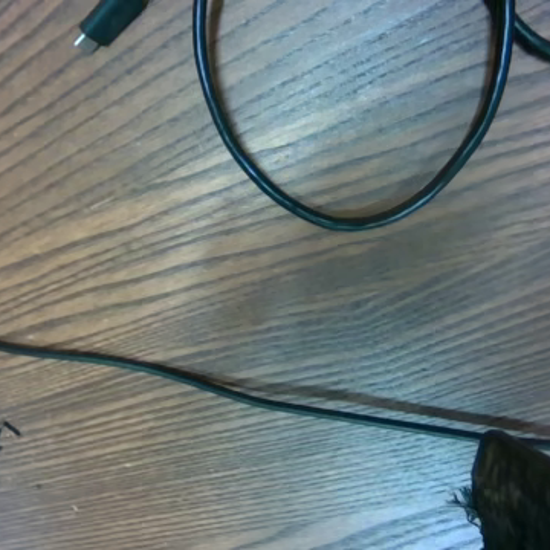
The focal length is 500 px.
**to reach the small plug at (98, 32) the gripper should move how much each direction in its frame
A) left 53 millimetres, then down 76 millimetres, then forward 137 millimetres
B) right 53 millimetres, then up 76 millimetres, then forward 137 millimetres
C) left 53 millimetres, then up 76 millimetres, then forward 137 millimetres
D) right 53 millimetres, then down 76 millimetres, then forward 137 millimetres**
C) left 53 millimetres, then up 76 millimetres, then forward 137 millimetres

